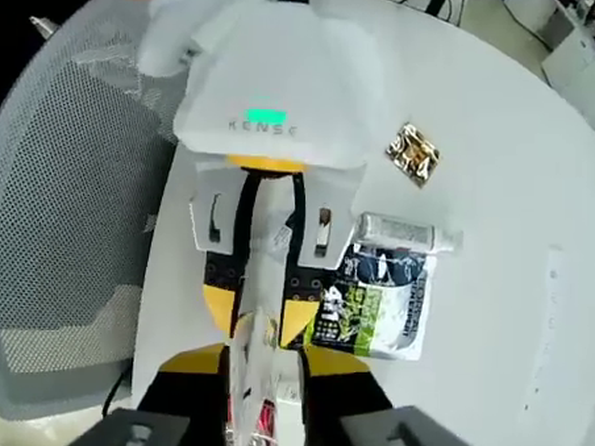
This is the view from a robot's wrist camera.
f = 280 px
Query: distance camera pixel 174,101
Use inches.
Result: Approx. 11.7 in.
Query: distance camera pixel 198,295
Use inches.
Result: Approx. 10.0 in.
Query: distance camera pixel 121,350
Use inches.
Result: Approx. 9.9 in.
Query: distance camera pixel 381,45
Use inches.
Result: Approx. 13.8 in.
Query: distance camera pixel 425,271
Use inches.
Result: Approx. 11.1 in.
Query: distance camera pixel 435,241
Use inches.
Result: Approx. 10.5 in.
